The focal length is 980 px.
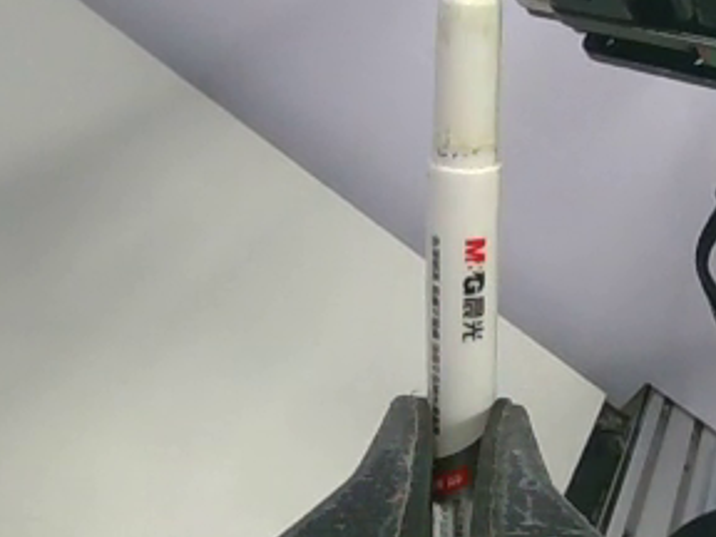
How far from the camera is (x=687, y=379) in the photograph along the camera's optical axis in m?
0.709

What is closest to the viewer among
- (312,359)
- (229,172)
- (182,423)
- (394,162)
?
(182,423)

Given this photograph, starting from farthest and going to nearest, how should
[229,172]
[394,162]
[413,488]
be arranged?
[394,162] → [229,172] → [413,488]

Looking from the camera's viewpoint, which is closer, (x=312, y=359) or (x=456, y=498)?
(x=456, y=498)

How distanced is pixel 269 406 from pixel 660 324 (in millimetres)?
315

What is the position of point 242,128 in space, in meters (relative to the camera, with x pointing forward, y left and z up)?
(0.742, 0.082, 0.102)

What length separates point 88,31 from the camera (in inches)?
29.20

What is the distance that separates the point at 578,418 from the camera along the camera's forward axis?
2.181 ft

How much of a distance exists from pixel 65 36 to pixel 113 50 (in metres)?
0.032

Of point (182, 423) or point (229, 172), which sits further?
point (229, 172)

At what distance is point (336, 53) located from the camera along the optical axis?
0.723 metres

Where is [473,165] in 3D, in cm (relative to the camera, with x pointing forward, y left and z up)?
(12.6, -1.5, 1.3)

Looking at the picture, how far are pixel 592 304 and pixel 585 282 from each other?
19 millimetres

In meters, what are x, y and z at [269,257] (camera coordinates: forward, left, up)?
(0.642, 0.054, 0.007)

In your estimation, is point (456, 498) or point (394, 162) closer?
point (456, 498)

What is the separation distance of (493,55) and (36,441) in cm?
38.8

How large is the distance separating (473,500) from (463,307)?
2.8 centimetres

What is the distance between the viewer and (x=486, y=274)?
0.132 metres

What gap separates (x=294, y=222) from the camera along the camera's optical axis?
68.2 cm

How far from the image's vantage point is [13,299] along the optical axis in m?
0.520

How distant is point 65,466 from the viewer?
0.458 metres

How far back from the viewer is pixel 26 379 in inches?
19.09
